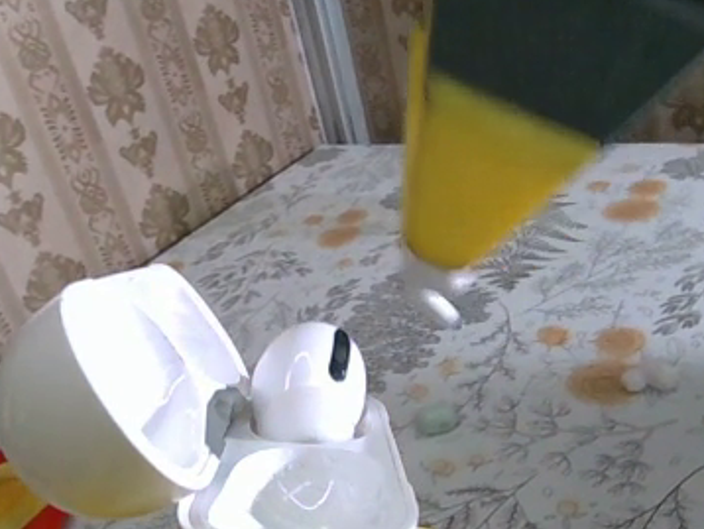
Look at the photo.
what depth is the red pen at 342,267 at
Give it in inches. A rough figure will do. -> Red pen not found.
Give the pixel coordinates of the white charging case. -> 301,504
